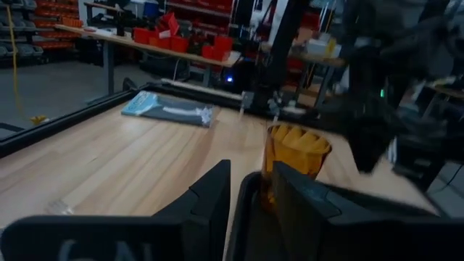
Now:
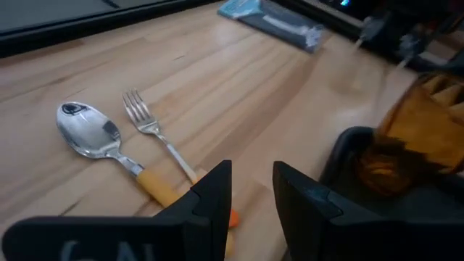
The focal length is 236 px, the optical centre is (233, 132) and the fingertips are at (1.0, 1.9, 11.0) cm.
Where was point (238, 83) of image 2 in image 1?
[153, 166]
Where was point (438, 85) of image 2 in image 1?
[287, 130]
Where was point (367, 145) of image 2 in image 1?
[260, 184]
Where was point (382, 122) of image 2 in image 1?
[262, 165]
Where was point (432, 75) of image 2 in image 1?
[277, 125]
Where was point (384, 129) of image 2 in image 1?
[264, 168]
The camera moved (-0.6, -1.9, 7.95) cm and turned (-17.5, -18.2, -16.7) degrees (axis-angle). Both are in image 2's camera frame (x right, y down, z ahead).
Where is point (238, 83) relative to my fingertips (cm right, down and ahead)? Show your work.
Match in image 1: (153, 166)
Lens distortion: small
With the camera's turn undone = (153, 166) rotated by (17.5, 18.2, 16.7) degrees = (234, 81)
Disparity in x = 234 - 238 = -4 px, too small to triangulate
Depth by eye ≈ 34.6 cm
Right of the camera = (x - centre x) · depth / focal length = (238 - 233) · 34.6 / 236 = 0.7 cm
Down from the camera = (y - centre y) · depth / focal length = (83 - 132) · 34.6 / 236 = -7.2 cm
Offset = (right, down, depth) - fingertips = (0.7, -7.2, 34.6) - (1.0, 1.9, 11.0) = (-0.3, -9.1, 23.6) cm
Between the fingers? no
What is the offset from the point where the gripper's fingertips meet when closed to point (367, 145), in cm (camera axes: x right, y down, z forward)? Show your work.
Match in image 1: (260, 184)
Lens distortion: small
With the camera's turn undone = (260, 184) rotated by (17.5, 18.2, 16.7) degrees = (332, 130)
Disparity in x = 332 - 367 = -35 px
Pixels from centre = 332 - 233 = 99 px
Depth = (focal length · move right - pixels from centre · move ahead) / disparity = (236 · (-0.6) - 99 · 7.95) / (-35) = (-141.6 - 787.05) / (-35) = -928.65 / (-35) = 26.5 cm
Right of the camera ≈ 15.2 cm
Down from the camera ≈ 1.4 cm
Offset = (right, down, depth) - fingertips = (15.2, 1.4, 26.5) - (1.0, 1.9, 11.0) = (14.2, -0.5, 15.5) cm
Between the fingers? no
